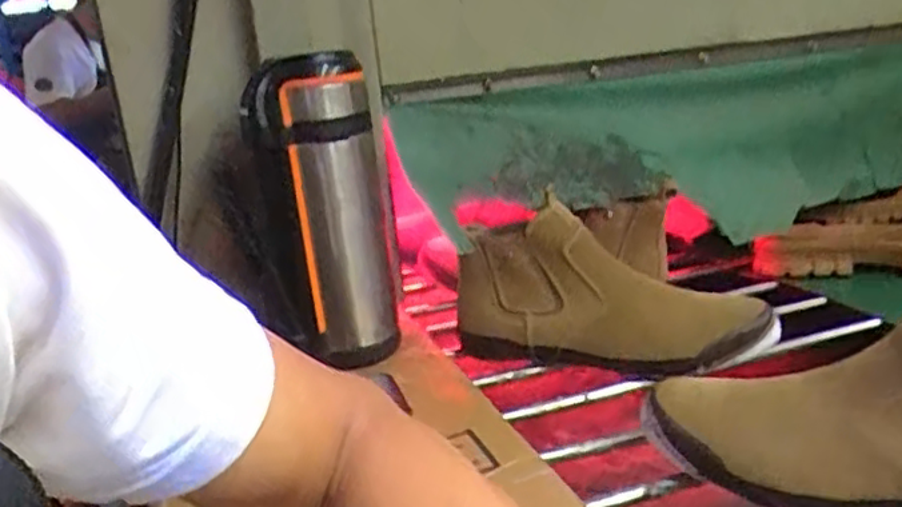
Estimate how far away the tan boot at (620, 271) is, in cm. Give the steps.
Edge pixels: (457, 306), (774, 312)
Real size ~ 29.6 cm
Size in the image = sqrt((774 - 457)**2 + (312 - 306)**2) = 317 px
Focal length ~ 780 px
Distance from the camera = focal length * real size / size in the image = 780 * 29.6 / 317 = 72.8 cm
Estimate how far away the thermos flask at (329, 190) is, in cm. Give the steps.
Edge pixels: (298, 54), (341, 368)
Real size ~ 27.8 cm
Size in the image = sqrt((341 - 298)**2 + (368 - 54)**2) = 317 px
Distance from the camera = focal length * real size / size in the image = 780 * 27.8 / 317 = 68.4 cm
